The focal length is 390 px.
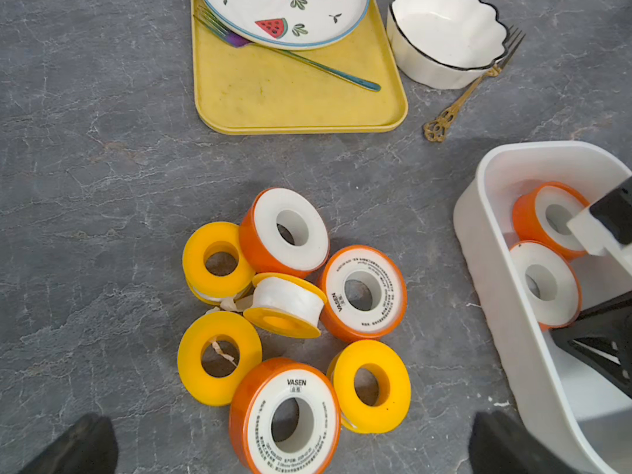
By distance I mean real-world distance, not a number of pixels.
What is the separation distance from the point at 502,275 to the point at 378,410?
0.437ft

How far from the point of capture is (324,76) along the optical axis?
420 mm

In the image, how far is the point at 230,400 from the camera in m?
0.269

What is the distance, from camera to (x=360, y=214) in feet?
1.214

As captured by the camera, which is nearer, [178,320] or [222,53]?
[178,320]

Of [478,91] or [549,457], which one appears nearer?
[549,457]

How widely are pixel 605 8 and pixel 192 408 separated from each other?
74.1 cm

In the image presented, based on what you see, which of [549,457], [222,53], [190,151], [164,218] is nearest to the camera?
[549,457]

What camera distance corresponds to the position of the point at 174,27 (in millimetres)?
405

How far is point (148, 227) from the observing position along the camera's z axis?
1.053 feet

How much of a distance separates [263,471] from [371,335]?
0.373ft

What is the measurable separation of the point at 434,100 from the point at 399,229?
0.165m

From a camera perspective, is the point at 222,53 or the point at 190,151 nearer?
the point at 190,151

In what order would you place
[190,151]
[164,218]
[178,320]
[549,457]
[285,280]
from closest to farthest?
[549,457] < [285,280] < [178,320] < [164,218] < [190,151]

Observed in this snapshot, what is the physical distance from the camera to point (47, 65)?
1.164ft

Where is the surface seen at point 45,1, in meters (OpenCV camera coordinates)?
(-0.288, -0.234, 0.382)

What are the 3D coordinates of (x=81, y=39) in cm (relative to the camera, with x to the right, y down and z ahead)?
(-24.1, -18.9, 37.4)

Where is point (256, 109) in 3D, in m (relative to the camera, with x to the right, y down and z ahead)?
(-0.061, -0.121, 0.385)

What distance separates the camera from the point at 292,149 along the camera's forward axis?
1.249 ft

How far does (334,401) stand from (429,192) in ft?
0.704

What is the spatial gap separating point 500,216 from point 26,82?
47.1 cm

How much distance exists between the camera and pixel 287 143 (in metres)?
0.381

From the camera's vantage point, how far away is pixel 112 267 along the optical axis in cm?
30.4
